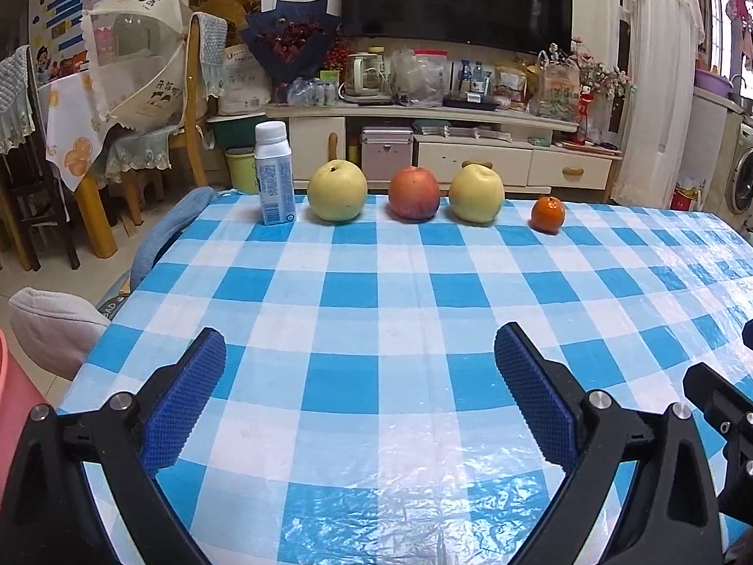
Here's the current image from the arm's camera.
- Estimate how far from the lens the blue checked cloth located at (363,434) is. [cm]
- 19.8 cm.
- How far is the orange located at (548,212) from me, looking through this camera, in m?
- The depth is 0.418 m.
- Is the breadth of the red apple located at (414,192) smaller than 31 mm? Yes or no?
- No
